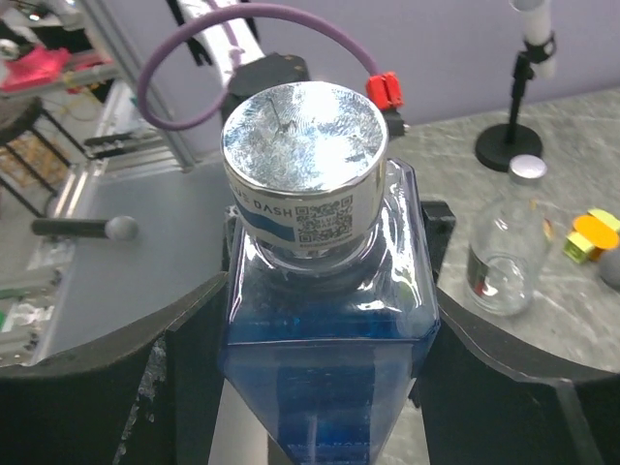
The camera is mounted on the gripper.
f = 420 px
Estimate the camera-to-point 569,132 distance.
I'd say 72.6 cm.
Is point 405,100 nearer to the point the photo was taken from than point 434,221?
Nope
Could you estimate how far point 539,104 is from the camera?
Approximately 78.7 cm.
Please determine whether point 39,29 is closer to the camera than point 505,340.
Nope
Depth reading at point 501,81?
Roughly 78.8 cm from the viewpoint.
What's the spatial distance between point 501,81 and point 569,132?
roughly 16.0 cm
